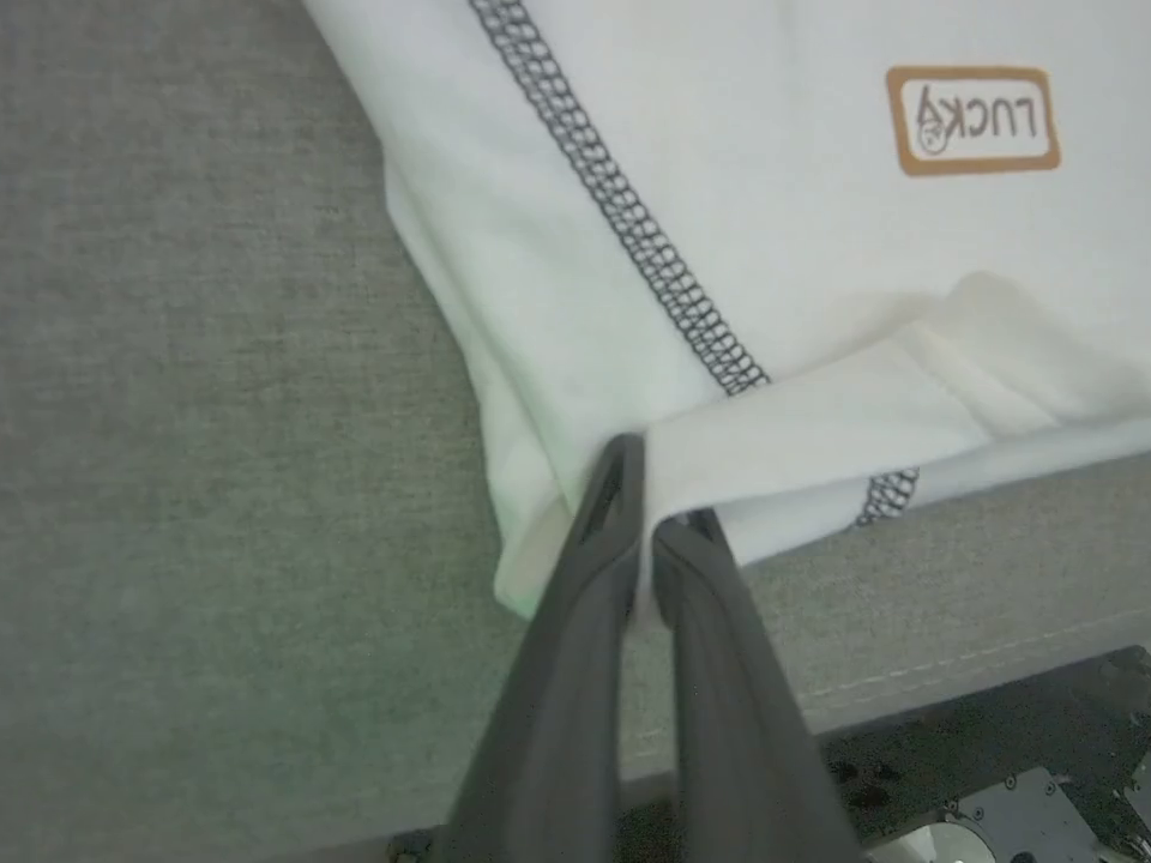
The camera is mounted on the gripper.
### need width of the tan-bordered label near [972, 119]
[A] 4.5 cm
[B] 2.4 cm
B

### What's the camera's distance to the tan-bordered label near [972, 119]?
[A] 19.3 cm
[B] 9.3 cm
[C] 27.9 cm
[D] 13.4 cm
D

